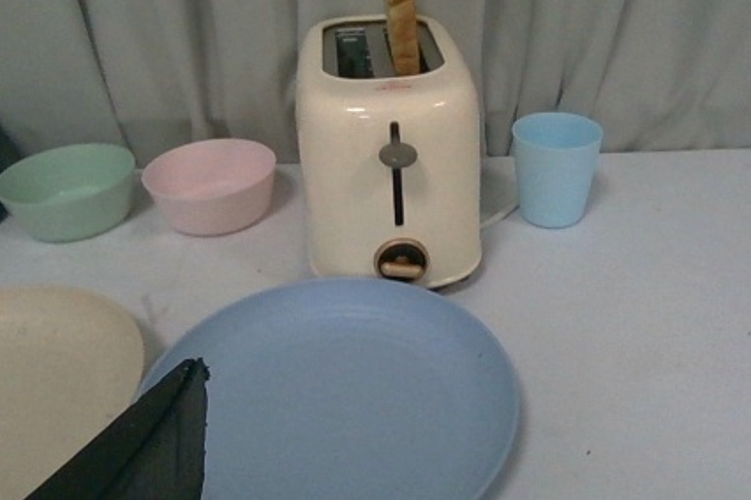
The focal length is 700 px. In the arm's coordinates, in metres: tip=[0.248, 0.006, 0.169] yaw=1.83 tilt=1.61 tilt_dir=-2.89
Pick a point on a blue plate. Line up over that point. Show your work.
Blue plate: at (365, 404)
Where the gripper would land: below the picture
Error right in the picture: about -0.042 m
Error up in the picture: about 0.255 m
Picture right, in the arm's axes = (cos(yaw), sin(yaw)) = (cos(1.83), sin(1.83)) = (-0.256, 0.967)
Picture up, in the arm's axes = (-sin(yaw), cos(yaw)) = (-0.967, -0.256)
Move = error right * picture right + error up * picture up = -0.042 * (-0.256, 0.967) + 0.255 * (-0.967, -0.256) = (-0.236, -0.106) m
New position = tip + move = (0.248, 0.006) + (-0.236, -0.106) = (0.012, -0.100) m
Length of the move = sqrt((-0.236)^2 + (-0.106)^2) = 0.259 m
Lined up before moving (within 0.02 m)? 0.259 >= 0.02, so no
